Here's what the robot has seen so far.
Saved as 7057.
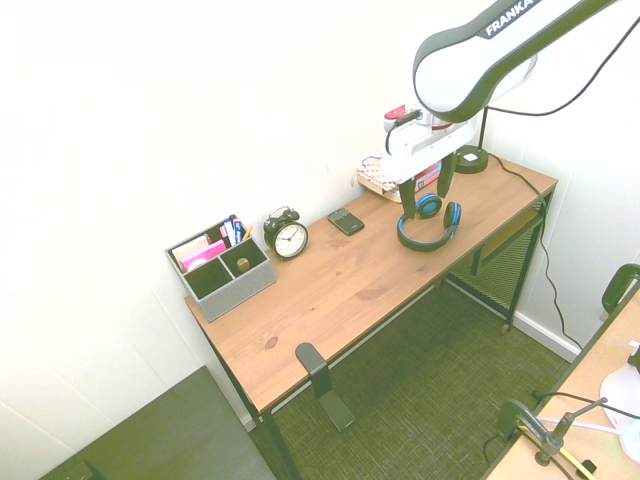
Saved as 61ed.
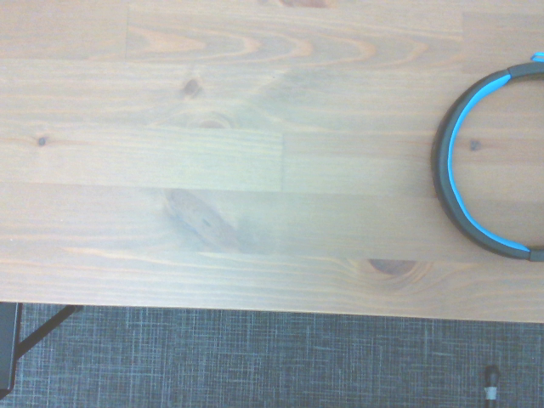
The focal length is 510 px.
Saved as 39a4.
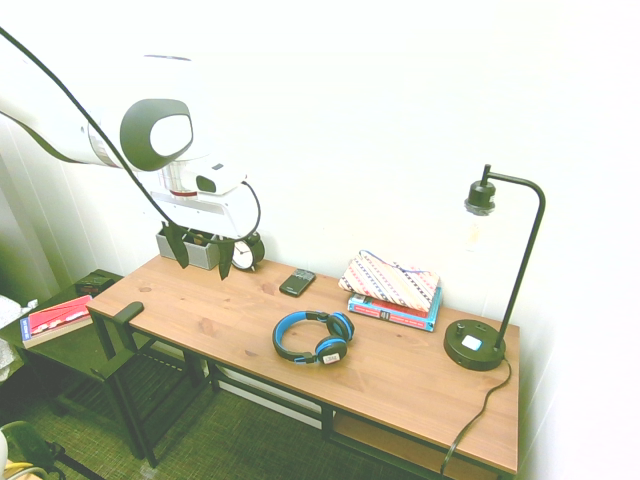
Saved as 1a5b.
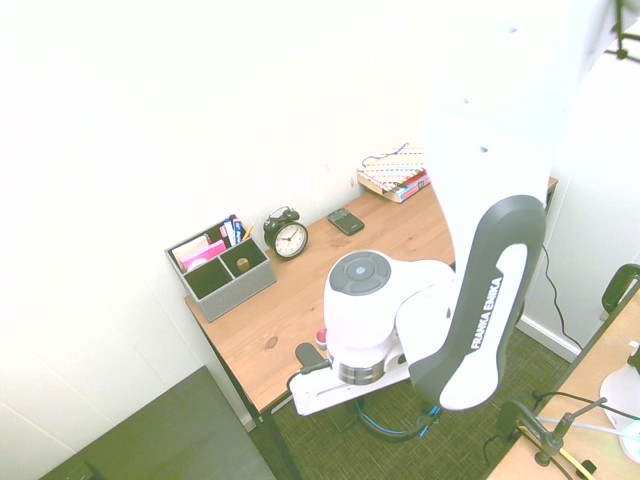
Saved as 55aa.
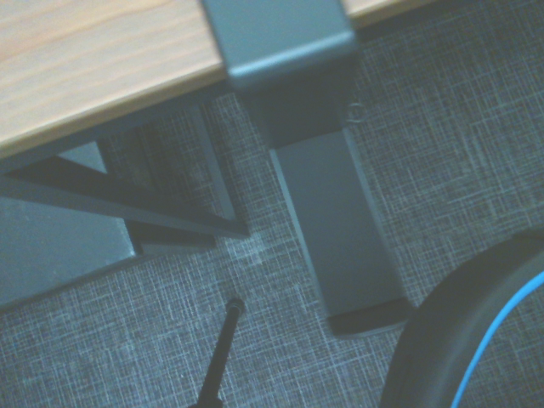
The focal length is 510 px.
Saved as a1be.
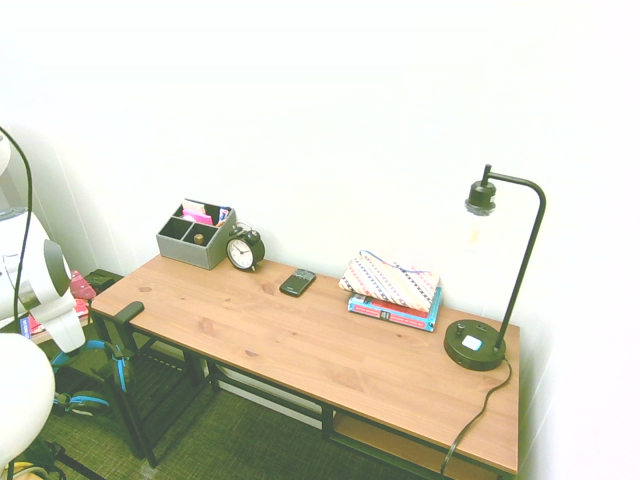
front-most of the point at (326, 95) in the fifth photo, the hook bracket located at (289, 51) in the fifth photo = hook bracket located at (289, 51) in the fifth photo
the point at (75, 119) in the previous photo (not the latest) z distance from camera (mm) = 155
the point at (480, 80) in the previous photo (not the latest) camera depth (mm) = 971
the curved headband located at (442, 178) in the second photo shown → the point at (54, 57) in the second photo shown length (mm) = 300
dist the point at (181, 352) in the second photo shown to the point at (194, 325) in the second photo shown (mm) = 66
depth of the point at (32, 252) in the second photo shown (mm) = 385
